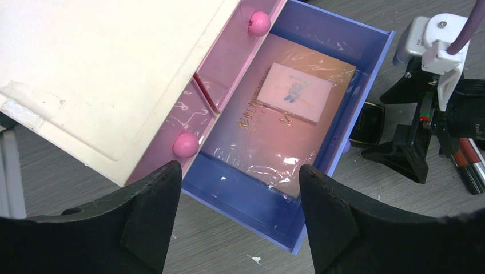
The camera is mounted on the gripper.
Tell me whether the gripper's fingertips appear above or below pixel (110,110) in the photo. In the photo, the gripper's fingertips are below pixel (110,110).
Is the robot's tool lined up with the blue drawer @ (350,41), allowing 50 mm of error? No.
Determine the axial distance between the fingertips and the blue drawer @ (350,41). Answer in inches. 7 in from the fingertips.
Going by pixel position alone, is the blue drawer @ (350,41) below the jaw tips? No.
